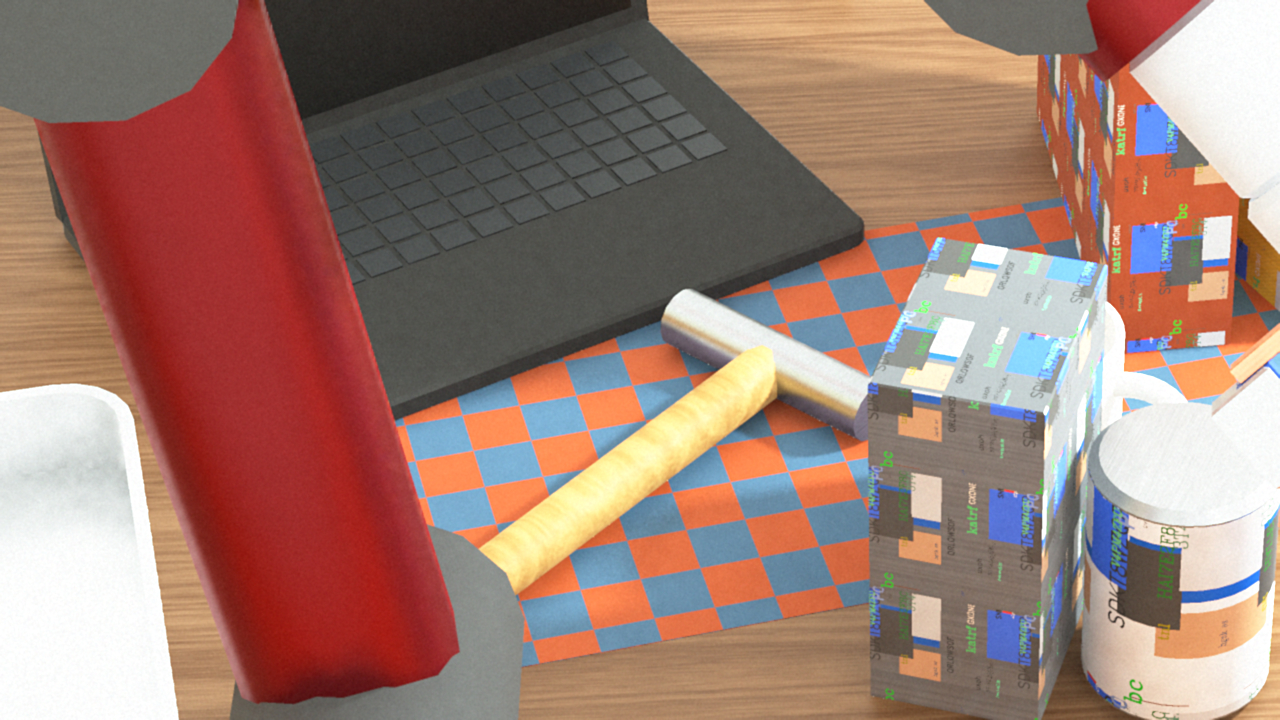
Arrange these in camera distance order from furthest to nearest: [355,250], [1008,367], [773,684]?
[355,250]
[773,684]
[1008,367]

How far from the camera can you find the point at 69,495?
1690mm

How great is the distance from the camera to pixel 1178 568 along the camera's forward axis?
1.498 meters

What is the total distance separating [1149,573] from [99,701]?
42.4 centimetres

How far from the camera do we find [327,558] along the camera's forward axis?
4.009ft

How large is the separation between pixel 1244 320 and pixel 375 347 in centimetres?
38.7

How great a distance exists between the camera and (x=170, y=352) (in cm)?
117.2

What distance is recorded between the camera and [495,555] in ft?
5.288

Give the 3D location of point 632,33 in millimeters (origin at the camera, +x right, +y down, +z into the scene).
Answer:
(-4, -161, 1940)

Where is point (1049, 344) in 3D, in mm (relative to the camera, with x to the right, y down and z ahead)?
(155, -6, 1488)

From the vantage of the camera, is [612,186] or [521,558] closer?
[521,558]

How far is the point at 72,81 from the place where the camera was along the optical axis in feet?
3.584

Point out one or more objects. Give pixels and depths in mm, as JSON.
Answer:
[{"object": "box", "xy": [983, 478], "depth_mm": 1484}, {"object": "hammer", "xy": [685, 428], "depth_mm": 1675}]

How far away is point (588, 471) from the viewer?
1.653 m

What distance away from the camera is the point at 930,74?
192.3 centimetres

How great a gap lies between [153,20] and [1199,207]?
0.720m

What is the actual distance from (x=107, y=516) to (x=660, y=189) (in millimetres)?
319

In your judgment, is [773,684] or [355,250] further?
[355,250]
